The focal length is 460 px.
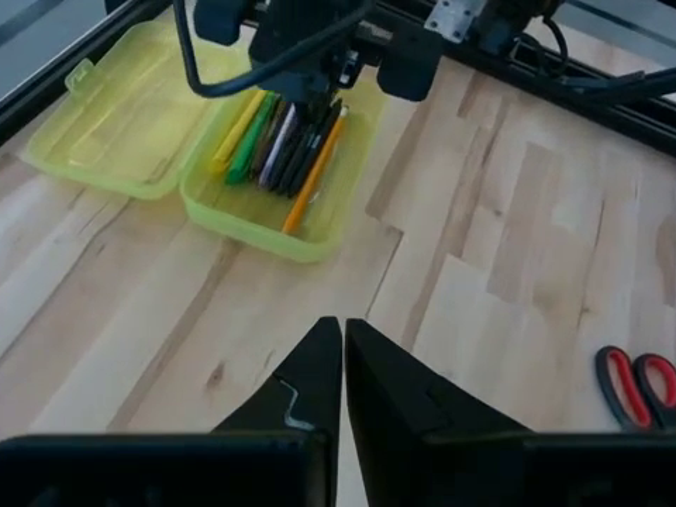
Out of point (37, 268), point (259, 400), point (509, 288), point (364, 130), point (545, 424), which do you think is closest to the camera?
point (259, 400)

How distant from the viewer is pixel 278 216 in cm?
41.3

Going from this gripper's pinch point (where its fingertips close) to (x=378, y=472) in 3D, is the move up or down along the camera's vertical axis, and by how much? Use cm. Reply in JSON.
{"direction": "down", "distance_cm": 1.7}

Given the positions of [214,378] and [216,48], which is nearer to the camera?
[214,378]

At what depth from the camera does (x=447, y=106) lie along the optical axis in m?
0.536

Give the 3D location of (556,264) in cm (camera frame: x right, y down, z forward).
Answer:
(20.9, 1.0, 45.6)

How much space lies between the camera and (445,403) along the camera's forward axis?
6.6 cm

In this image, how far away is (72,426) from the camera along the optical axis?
29.3 cm

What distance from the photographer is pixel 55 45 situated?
5.175 ft

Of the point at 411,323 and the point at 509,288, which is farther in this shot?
the point at 509,288

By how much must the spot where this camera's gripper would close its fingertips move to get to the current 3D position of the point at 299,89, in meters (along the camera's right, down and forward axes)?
(-0.027, -0.129, 0.194)

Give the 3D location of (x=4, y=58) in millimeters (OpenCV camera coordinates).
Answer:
(-1171, -687, 1502)

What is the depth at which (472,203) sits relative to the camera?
1.545 ft

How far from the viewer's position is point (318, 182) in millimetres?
440

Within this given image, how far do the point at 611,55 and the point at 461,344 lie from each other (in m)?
0.513

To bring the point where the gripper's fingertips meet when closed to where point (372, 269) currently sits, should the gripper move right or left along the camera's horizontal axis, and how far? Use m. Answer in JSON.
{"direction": "right", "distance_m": 0.028}

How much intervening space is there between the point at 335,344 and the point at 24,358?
316 millimetres

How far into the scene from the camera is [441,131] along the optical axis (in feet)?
1.685

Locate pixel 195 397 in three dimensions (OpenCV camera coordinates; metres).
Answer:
(-0.104, 0.104, 0.321)

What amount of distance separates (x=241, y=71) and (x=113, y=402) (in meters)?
0.358

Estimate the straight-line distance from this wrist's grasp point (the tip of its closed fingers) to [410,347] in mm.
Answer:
280

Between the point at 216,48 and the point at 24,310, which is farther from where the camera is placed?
the point at 216,48

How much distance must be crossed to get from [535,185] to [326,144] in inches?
9.03

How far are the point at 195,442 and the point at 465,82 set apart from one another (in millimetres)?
598

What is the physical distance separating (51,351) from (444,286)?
1.053 ft

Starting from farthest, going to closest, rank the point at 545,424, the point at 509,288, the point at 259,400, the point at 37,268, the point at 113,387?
the point at 509,288 > the point at 545,424 > the point at 37,268 > the point at 113,387 > the point at 259,400

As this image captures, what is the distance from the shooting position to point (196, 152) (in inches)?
16.35
